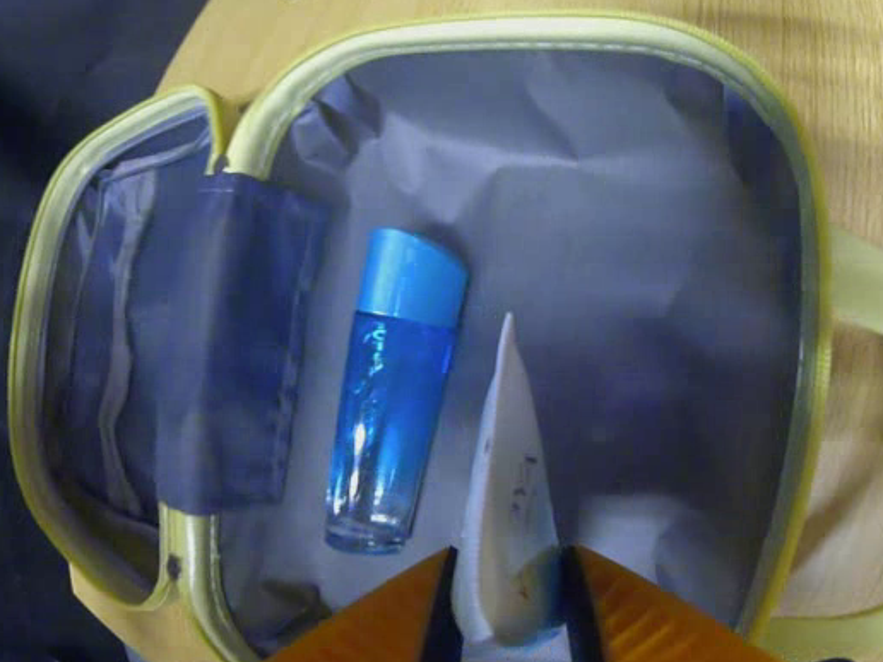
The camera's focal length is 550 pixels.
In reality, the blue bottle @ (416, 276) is 3.9 centimetres wide.
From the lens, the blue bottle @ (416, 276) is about 20.1 centimetres away.
